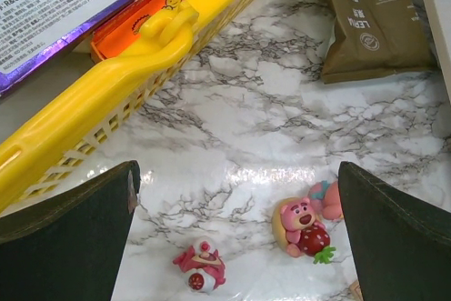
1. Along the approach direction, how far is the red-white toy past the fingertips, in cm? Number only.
2.6
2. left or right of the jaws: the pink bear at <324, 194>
right
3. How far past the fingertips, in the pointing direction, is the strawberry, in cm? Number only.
5.2
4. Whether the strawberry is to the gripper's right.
yes
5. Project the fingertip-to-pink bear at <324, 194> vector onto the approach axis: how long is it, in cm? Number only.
11.5
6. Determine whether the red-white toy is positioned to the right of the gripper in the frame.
no
